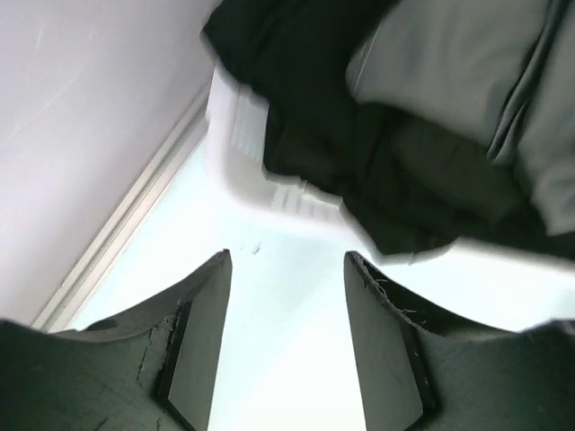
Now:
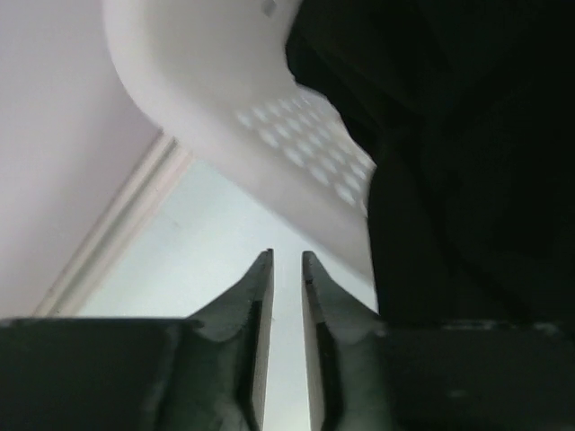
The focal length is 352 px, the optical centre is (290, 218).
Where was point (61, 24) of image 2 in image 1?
[146, 54]
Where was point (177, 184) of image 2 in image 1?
[187, 163]
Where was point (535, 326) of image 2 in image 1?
on the gripper
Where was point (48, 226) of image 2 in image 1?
[87, 202]
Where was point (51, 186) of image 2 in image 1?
[103, 164]
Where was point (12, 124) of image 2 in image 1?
[107, 108]
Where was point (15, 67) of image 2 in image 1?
[123, 74]
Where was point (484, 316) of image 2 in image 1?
on the gripper
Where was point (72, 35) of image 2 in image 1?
[147, 60]
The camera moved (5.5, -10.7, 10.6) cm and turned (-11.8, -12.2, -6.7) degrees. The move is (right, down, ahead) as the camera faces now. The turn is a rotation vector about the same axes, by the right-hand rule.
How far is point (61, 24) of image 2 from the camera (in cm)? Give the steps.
In image 1: (146, 54)
Lens distortion: small
Without the rotation = (146, 54) rotated by (11.8, 12.2, 6.7) degrees = (240, -45)
Shift in x = 240 - 61 = 179 px
Pixels from centre = 240 - 290 = -50 px
Depth = (focal length * move right - pixels from centre * move ahead) / shift = (352 * 5.5 - (-50) * 10.6) / 179 = (1936 - (-530)) / 179 = 2466 / 179 = 13.8 cm
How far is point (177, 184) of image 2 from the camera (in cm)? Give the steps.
In image 1: (187, 163)
Lens distortion: small
Without the rotation = (187, 163) rotated by (11.8, 12.2, 6.7) degrees = (273, 81)
Shift in y = 81 - 184 = -103 px
Pixels from centre = 81 - 218 = -137 px
Depth = (focal length * move down - pixels from centre * move ahead) / shift = (352 * (-10.7) - (-137) * 10.6) / (-103) = (-3766.4 - (-1452.2)) / (-103) = -2314.2 / (-103) = 22.5 cm
